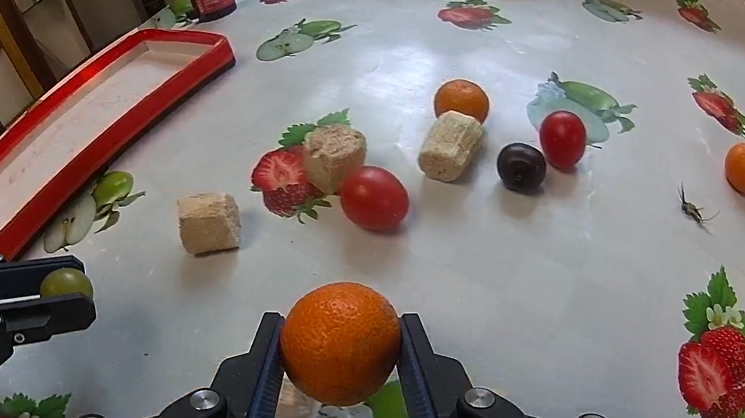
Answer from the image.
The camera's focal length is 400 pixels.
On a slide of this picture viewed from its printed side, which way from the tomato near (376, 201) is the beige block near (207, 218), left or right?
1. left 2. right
1. left

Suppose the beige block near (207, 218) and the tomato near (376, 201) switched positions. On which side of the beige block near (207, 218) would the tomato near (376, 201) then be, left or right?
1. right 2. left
2. left

